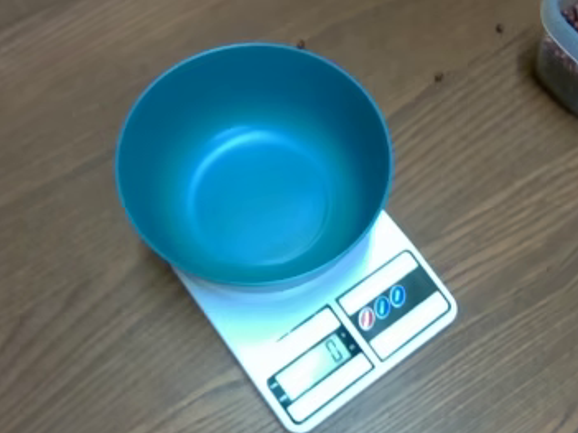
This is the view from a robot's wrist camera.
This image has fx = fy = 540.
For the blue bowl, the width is 167 mm.
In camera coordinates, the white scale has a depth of 375 mm.
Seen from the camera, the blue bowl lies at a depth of 393 mm.
